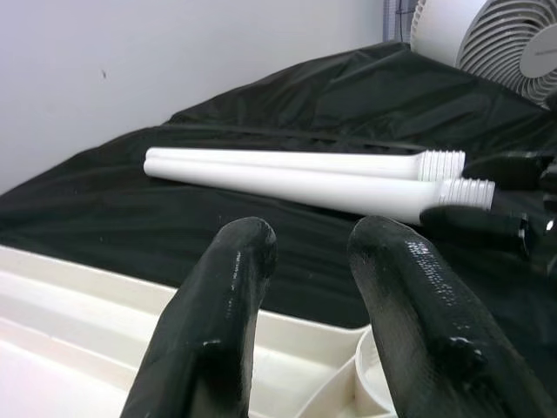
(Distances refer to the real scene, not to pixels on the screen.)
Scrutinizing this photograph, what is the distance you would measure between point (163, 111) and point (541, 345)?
597 mm

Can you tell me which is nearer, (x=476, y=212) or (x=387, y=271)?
(x=387, y=271)

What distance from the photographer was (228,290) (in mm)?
64

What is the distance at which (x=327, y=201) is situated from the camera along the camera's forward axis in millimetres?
350

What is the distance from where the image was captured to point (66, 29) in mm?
471

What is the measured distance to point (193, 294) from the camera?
0.064 meters

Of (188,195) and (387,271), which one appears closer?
(387,271)

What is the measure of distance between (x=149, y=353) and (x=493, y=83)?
61.5 centimetres

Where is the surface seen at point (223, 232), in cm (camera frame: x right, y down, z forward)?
(-1.4, 0.7, 8.6)

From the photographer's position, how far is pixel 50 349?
248 millimetres

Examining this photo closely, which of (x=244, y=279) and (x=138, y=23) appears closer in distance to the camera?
(x=244, y=279)

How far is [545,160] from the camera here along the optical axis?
0.780 ft

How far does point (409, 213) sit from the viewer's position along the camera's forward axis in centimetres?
29.0

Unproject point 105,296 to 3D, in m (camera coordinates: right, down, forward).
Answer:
(-0.134, 0.072, 0.270)

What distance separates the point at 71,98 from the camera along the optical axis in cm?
49.1

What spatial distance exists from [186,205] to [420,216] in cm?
25.0

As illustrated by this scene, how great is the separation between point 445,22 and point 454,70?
0.071m

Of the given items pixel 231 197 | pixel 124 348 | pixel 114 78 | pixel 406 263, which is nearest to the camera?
pixel 406 263

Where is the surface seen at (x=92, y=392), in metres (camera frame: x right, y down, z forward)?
(-0.116, 0.118, 0.215)

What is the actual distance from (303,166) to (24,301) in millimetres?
276

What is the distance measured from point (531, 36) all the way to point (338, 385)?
566mm

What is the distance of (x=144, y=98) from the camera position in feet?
1.904

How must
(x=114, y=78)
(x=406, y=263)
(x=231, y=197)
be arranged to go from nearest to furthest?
(x=406, y=263)
(x=231, y=197)
(x=114, y=78)
